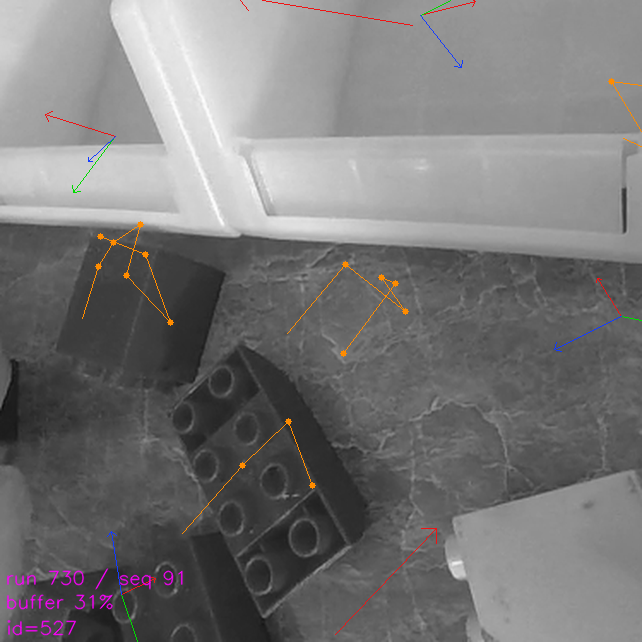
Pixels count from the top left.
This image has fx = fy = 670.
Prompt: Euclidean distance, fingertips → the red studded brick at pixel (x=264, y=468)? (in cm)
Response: 8.6 centimetres

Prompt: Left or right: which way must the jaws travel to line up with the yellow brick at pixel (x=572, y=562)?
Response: right

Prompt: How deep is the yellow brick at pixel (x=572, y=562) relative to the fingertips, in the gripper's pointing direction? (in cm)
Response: 1.8 centimetres

